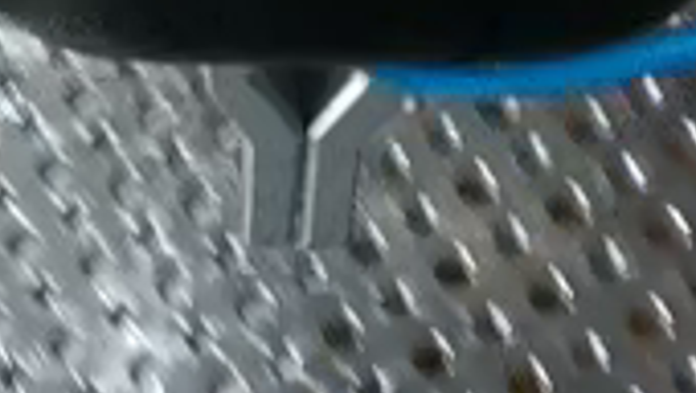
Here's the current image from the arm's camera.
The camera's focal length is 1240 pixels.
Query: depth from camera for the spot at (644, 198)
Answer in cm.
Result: The distance between the lens and the spot at (644, 198) is 28.0 cm.
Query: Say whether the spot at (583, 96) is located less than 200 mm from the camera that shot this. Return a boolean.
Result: False
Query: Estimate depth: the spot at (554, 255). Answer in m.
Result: The depth of the spot at (554, 255) is 0.278 m.
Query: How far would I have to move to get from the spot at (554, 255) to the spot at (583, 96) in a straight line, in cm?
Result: The estimated distance from the spot at (583, 96) to the spot at (554, 255) is 3.9 cm.
